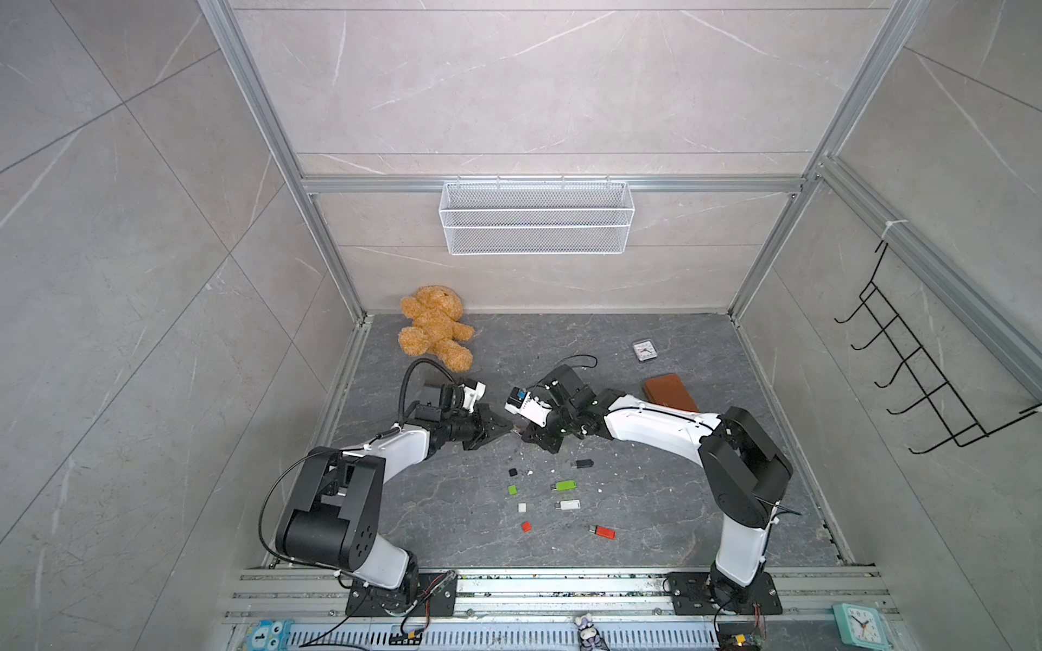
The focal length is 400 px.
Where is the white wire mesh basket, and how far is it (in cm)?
(471, 224), 95.3 cm
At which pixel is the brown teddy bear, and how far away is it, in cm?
(434, 312), 111.3 cm
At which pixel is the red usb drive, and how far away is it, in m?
(599, 530), 0.826 m
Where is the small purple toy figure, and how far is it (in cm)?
(590, 639), 68.1 cm
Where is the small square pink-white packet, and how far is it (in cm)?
(646, 350), 111.2 cm
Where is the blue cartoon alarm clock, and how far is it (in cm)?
(264, 634), 69.6 cm
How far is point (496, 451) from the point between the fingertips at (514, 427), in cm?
10.1
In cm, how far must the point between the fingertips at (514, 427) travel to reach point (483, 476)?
14.1
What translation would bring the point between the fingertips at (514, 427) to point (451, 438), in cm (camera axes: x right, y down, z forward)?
-12.3, 0.6, -7.8
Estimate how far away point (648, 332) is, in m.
1.19
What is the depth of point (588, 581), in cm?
78.1
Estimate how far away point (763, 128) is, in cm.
86.0
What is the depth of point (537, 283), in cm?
118.3
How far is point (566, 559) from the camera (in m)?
0.79
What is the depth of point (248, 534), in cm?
77.6
